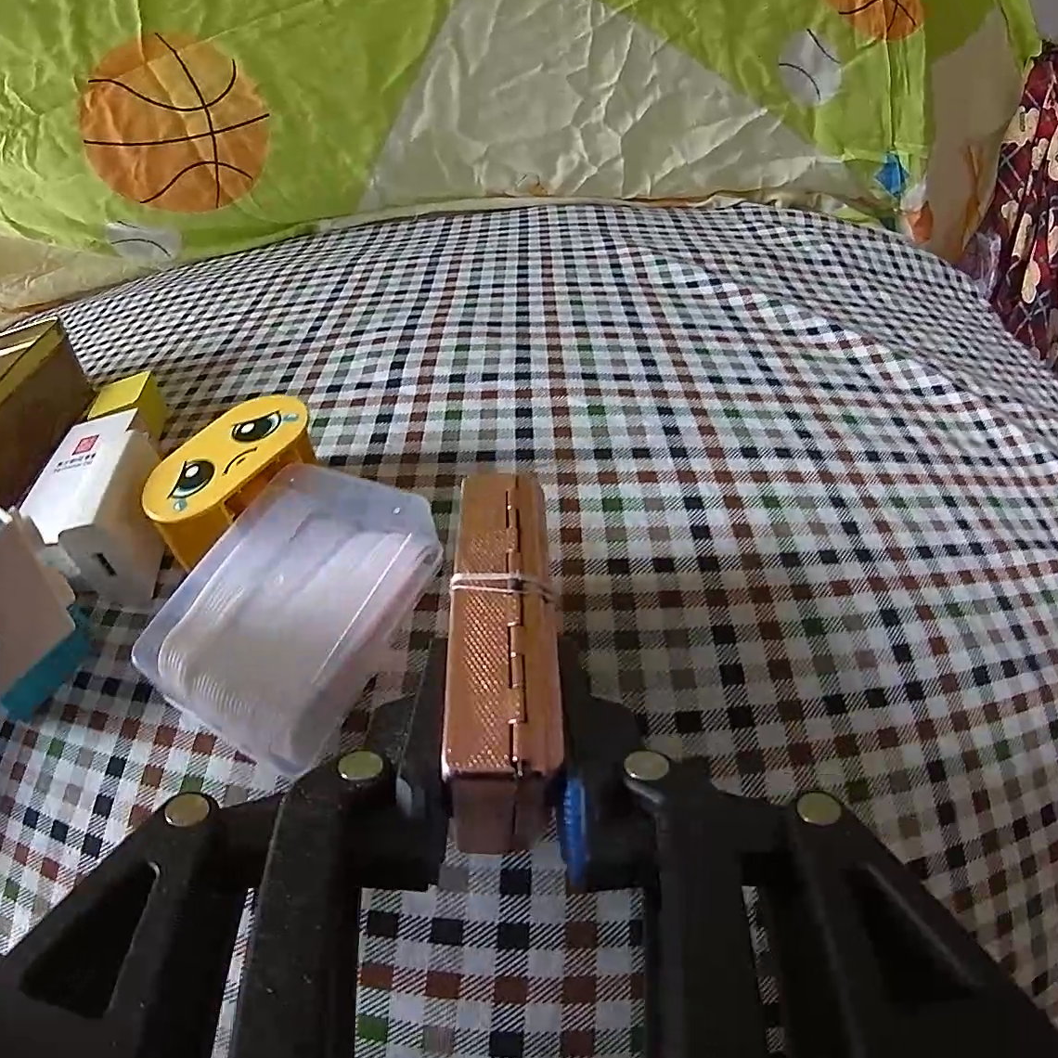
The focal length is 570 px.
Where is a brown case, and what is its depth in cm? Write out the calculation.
Location: (501, 709)
Edges: (447, 663), (557, 663)
Apparent size = 557 - 447 = 110 px
Actual size ≈ 1.8 cm
Depth = focal length × actual size / apparent size = 570 × 1.8 / 110 = 9.3 cm
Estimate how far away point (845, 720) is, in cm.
11.7
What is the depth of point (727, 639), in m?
0.14
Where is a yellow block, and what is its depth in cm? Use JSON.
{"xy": [218, 470], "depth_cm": 15.4}
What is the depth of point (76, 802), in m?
0.11
